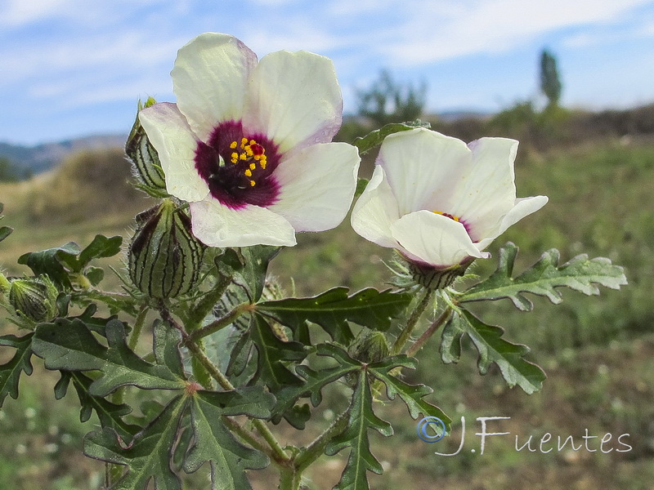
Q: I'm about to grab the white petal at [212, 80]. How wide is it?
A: 22 mm.
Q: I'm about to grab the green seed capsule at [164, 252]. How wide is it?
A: 16 mm.
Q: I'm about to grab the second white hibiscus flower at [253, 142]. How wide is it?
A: 49 mm.
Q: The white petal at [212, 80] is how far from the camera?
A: 198 mm.
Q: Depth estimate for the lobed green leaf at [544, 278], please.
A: 231 mm.
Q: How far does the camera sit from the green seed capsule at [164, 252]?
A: 192 mm.
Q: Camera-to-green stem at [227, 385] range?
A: 205 mm.
